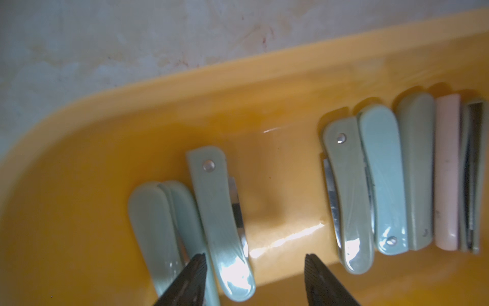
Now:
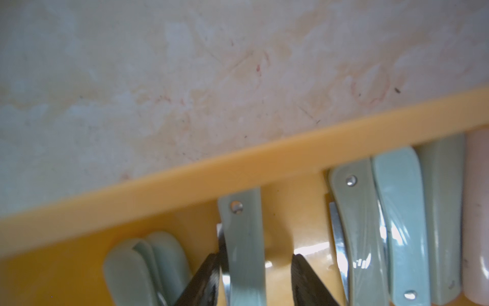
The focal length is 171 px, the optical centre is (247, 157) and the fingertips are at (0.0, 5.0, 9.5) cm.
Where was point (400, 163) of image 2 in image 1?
[382, 123]
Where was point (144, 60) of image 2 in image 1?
[166, 28]
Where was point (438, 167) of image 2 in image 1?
[413, 127]
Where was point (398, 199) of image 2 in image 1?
[381, 156]
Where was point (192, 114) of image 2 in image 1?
[207, 75]
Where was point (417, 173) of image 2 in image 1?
[395, 133]
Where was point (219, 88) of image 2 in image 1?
[230, 56]
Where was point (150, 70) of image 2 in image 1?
[171, 37]
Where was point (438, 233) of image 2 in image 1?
[413, 186]
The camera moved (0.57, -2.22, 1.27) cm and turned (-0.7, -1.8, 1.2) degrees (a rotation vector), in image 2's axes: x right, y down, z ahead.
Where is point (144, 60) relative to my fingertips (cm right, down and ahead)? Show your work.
In image 1: (166, 28)
Lens distortion: small, but non-square pixels can throw off triangulation
Depth by eye: about 7.7 cm
Right of the camera: about -4.6 cm
Down from the camera: about -4.1 cm
Offset = (right, down, depth) - fingertips = (-4.6, -4.1, 7.7) - (0.0, 5.0, 9.5) = (-4.6, -9.1, -1.8) cm
Between the fingers? no
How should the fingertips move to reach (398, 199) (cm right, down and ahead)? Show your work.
In image 1: (381, 156)
Lens distortion: small
With the camera's turn undone = (381, 156) rotated by (0.7, 1.8, -1.2) degrees = (390, 151)
Shift in y = 151 - 199 = -48 px
Pixels from centre = 151 - 157 = -6 px
Depth = (focal length * move down - pixels from centre * move ahead) / shift = (171 * (-2.22) - (-6) * 1.27) / (-48) = (-379.62 - (-7.62)) / (-48) = -372 / (-48) = 7.8 cm
Right of the camera = (x - centre x) * depth / focal length = (398 - 247) * 7.8 / 171 = 6.9 cm
Down from the camera = (y - centre y) * depth / focal length = (199 - 157) * 7.8 / 171 = 1.9 cm
Offset = (right, down, depth) - fingertips = (6.9, 1.9, 7.8) - (0.0, 5.0, 9.5) = (6.9, -3.1, -1.7) cm
Between the fingers? no
